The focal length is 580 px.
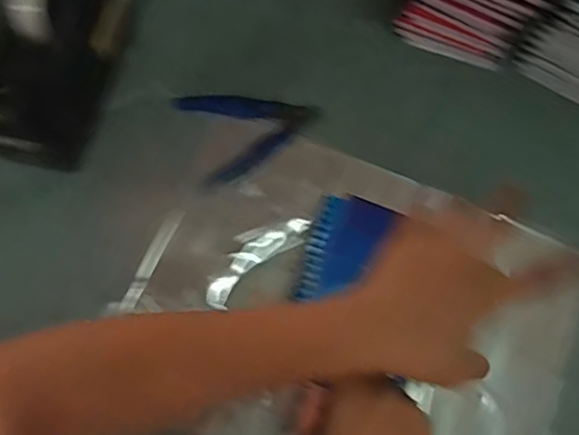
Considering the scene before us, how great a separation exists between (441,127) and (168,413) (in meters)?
0.364

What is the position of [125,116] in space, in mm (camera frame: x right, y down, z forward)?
(-141, -87, 499)

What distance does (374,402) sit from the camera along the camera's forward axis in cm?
33.1

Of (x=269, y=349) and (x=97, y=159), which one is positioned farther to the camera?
(x=97, y=159)

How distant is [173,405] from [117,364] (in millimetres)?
39

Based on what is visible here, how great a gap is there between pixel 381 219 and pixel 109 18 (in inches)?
10.97

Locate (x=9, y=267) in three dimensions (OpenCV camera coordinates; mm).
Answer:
(-232, 42, 483)

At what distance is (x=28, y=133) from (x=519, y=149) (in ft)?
1.413

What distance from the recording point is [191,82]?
0.520m

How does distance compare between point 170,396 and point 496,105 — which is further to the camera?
point 496,105

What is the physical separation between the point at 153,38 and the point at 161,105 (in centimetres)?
5.9

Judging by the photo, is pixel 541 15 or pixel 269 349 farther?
pixel 541 15

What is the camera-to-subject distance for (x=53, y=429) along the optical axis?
0.939ft

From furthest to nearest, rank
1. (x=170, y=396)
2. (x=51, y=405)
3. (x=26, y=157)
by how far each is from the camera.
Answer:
(x=26, y=157), (x=170, y=396), (x=51, y=405)

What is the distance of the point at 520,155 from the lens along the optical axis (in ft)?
1.792

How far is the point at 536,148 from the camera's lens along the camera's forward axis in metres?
0.541

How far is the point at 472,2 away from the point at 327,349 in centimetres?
30.3

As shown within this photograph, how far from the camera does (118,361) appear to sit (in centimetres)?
30.5

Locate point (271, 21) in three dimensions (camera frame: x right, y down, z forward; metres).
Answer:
(-0.016, -0.181, 0.538)

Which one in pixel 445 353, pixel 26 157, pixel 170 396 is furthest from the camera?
pixel 26 157

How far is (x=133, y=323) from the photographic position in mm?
314

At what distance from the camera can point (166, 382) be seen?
12.38 inches

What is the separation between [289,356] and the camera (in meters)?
0.336
